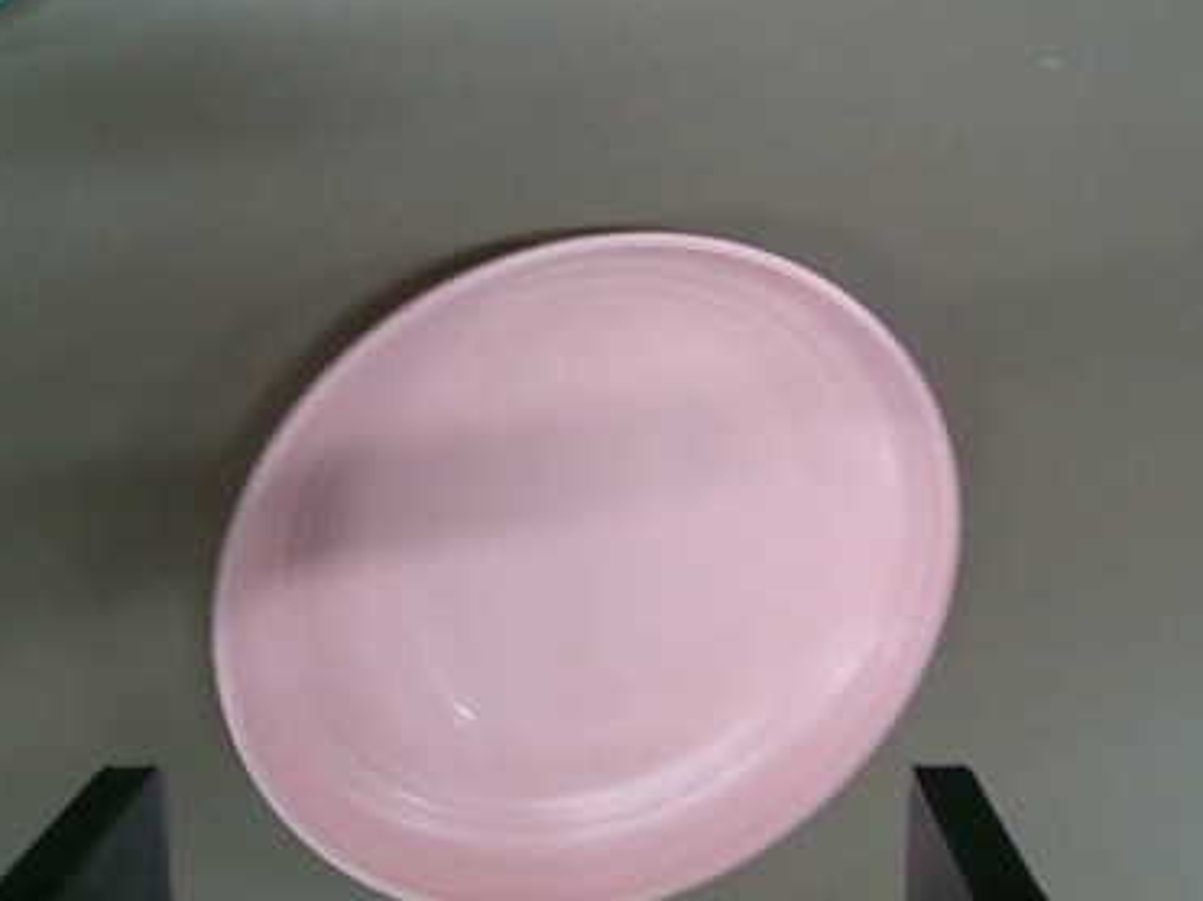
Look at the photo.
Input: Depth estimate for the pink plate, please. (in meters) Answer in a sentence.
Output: From the viewpoint of this photo, the pink plate is 0.341 meters away.
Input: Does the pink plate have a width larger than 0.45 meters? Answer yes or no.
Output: no
